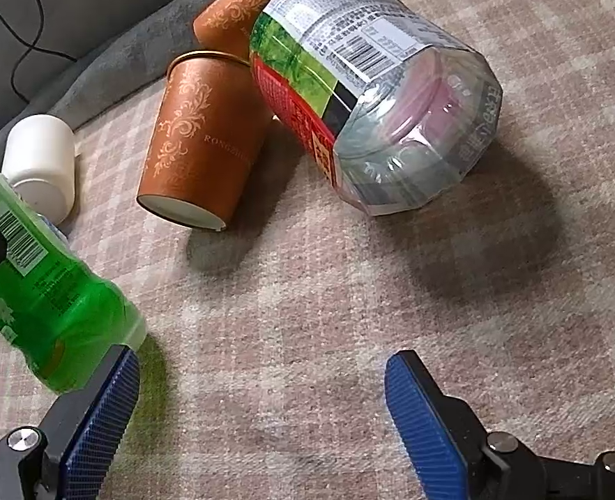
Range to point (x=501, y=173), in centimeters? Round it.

18 centimeters

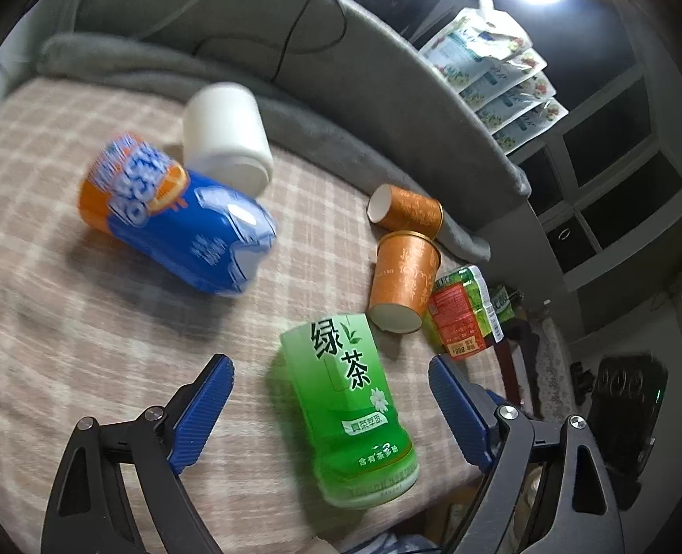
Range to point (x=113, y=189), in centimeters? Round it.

10 centimeters

